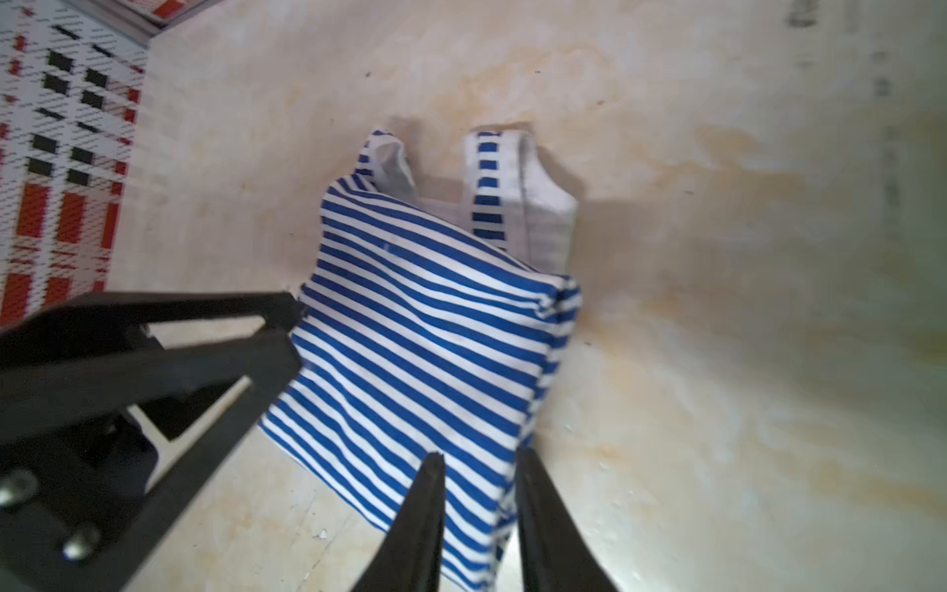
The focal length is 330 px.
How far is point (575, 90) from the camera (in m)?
0.186
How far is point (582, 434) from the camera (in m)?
0.165
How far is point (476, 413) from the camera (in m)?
0.147
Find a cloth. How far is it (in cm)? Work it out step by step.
Position in the image: (432, 331)
Edge pixels: (370, 523), (458, 228)
Size in pixels = sqrt((458 - 370)**2 + (523 - 228)**2) = 308 px
Actual size ~ 15.1 cm
Distance from the camera = focal length * actual size / size in pixels = 330 * 15.1 / 308 = 16.2 cm
